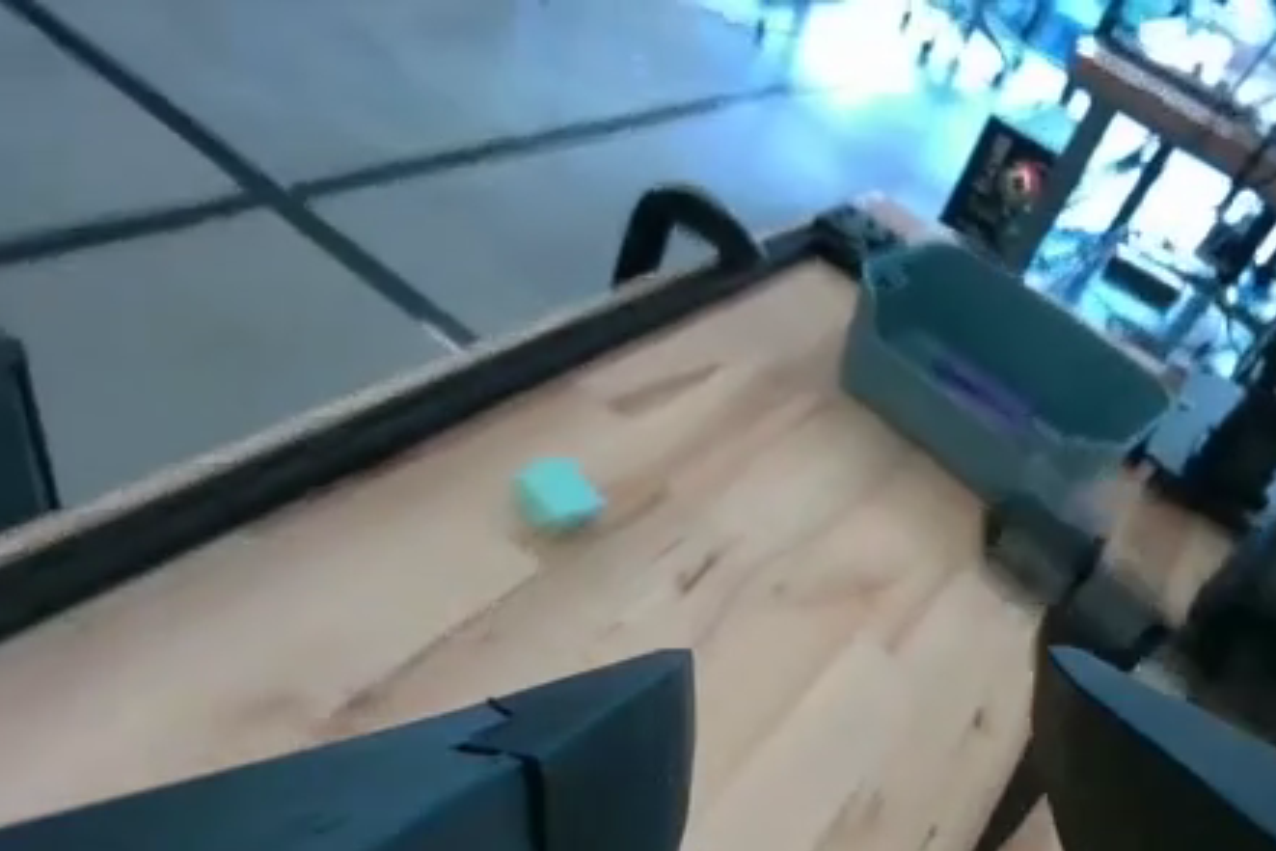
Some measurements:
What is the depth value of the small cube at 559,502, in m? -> Approximately 0.447 meters.
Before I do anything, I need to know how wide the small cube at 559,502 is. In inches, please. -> I'd say 1.4 inches.
